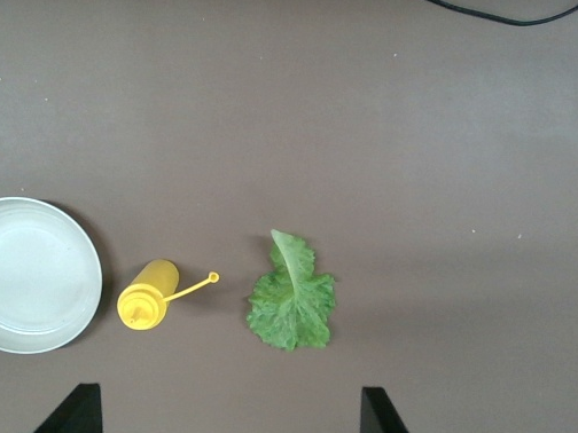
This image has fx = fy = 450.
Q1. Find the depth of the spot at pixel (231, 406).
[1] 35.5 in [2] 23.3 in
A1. 2

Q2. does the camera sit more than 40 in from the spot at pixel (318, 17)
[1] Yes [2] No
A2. 2

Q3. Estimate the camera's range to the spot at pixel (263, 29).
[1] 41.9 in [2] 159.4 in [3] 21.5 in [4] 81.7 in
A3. 3

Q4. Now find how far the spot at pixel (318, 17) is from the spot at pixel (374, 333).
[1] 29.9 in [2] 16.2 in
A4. 2

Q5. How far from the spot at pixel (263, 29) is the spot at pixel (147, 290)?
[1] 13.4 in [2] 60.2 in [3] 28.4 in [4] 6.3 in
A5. 1

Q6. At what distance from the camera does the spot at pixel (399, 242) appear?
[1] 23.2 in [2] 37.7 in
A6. 1

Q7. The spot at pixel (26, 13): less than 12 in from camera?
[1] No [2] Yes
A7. 1

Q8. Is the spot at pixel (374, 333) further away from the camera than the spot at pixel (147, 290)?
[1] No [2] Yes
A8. 2

